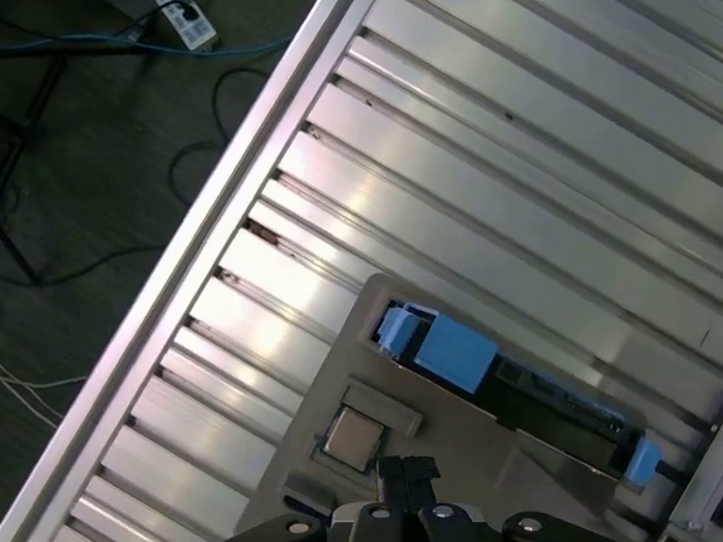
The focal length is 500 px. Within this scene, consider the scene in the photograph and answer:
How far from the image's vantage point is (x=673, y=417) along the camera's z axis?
0.340m

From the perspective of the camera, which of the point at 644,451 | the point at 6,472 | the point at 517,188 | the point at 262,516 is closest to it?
the point at 644,451

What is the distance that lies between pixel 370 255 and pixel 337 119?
0.100 meters

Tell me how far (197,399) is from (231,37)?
112.1 centimetres

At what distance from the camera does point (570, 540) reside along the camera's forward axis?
0.101m

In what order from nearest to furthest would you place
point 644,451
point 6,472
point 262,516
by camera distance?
point 644,451, point 262,516, point 6,472

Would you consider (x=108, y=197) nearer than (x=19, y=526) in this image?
No

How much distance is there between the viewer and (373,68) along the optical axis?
36.0 cm

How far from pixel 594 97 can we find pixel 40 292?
1.254m

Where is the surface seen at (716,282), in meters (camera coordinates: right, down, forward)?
(0.252, 0.008, 0.346)

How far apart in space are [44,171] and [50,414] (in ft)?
1.892

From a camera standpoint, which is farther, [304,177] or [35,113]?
[35,113]

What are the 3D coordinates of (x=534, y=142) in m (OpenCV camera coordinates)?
(0.123, -0.092, 0.356)

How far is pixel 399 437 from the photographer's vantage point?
33.1cm

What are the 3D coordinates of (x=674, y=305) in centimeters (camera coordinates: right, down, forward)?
(22.2, 2.4, 34.5)

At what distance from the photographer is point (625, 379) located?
1.122 ft

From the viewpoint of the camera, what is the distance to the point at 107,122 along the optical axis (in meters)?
1.202

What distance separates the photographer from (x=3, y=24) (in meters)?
1.194

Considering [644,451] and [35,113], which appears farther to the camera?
[35,113]

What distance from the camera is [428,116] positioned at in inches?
14.08

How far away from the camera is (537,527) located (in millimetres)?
106

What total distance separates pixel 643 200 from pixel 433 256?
156mm

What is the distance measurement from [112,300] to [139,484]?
94.9 centimetres
